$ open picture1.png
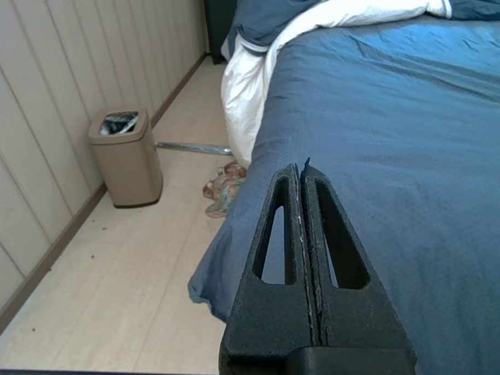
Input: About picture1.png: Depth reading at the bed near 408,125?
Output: That's 0.494 m.
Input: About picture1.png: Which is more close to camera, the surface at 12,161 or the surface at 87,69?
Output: The surface at 12,161 sits closer.
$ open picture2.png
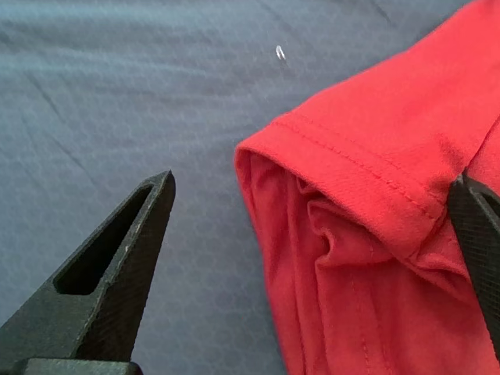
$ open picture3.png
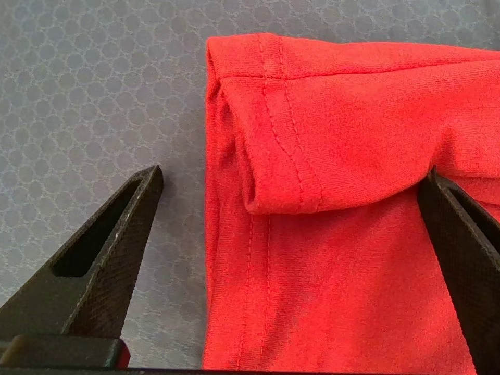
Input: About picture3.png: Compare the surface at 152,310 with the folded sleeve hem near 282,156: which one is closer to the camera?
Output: The folded sleeve hem near 282,156, I think.
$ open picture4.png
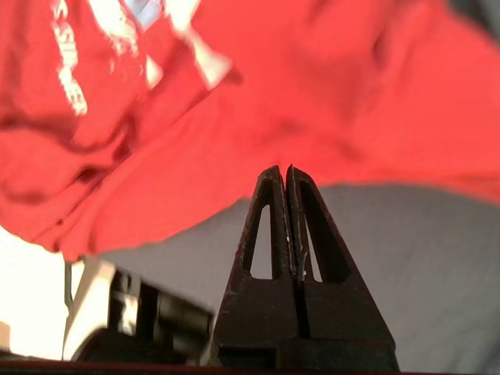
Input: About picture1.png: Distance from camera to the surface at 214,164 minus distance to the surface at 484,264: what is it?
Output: About 1.009 m further away.
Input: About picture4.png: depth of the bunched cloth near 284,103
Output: Around 0.216 m.
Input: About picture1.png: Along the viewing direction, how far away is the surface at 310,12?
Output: I'd estimate 0.871 m.
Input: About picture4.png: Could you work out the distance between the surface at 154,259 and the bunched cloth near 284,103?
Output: I get 0.162 m.
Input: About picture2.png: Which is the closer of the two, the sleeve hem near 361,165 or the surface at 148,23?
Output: The sleeve hem near 361,165 is the nearer one.
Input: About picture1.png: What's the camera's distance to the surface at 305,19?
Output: I'd say 0.864 m.
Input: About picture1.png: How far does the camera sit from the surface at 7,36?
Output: Roughly 0.862 m.
